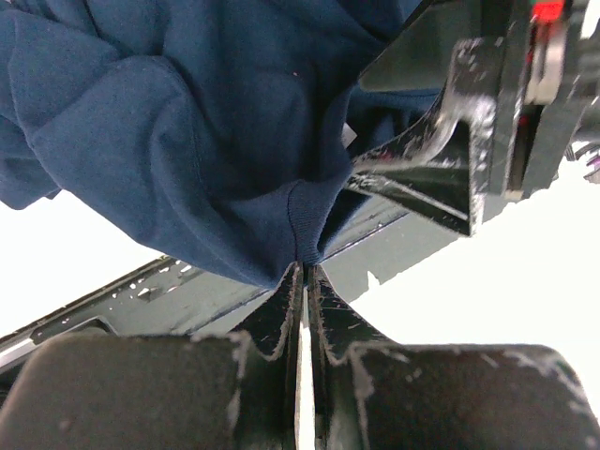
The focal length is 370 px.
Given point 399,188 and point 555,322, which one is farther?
point 555,322

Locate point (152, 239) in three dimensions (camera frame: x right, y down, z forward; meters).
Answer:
(-0.084, 0.008, 0.202)

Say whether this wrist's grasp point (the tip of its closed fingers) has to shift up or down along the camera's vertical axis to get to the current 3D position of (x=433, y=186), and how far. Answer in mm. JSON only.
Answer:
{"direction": "up", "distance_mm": 37}

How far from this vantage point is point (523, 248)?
394mm

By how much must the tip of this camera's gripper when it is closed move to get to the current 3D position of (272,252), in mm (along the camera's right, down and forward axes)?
(-15, -7, 13)

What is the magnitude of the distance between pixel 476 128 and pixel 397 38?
9.1 cm

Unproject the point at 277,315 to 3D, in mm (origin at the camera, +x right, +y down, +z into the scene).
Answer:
(-7, 22, 91)

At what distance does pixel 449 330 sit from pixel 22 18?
0.42 meters

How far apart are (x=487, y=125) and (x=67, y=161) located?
0.19 m

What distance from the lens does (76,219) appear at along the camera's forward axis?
0.26m

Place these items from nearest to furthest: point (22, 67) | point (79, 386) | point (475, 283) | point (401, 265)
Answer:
1. point (79, 386)
2. point (22, 67)
3. point (401, 265)
4. point (475, 283)

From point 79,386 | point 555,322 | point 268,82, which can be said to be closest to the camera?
point 79,386

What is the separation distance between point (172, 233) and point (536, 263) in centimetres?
39.3

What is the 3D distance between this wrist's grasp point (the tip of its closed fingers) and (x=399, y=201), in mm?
73

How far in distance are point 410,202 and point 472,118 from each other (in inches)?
3.20

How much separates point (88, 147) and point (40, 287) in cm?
14.5

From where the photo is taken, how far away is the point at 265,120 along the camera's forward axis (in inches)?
8.85

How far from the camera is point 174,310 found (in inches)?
11.76

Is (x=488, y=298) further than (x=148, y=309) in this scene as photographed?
Yes

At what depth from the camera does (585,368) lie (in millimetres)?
494

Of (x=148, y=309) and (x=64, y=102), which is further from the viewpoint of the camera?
(x=148, y=309)

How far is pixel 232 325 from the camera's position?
317 millimetres

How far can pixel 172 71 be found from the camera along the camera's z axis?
0.620 ft

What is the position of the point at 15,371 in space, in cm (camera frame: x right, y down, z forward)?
(-21.7, 10.9, 27.1)

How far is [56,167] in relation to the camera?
0.18 metres

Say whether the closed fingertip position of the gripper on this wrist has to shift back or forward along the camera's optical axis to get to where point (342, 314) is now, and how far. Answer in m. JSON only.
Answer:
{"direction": "back", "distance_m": 0.057}

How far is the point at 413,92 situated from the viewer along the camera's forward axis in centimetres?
24.2
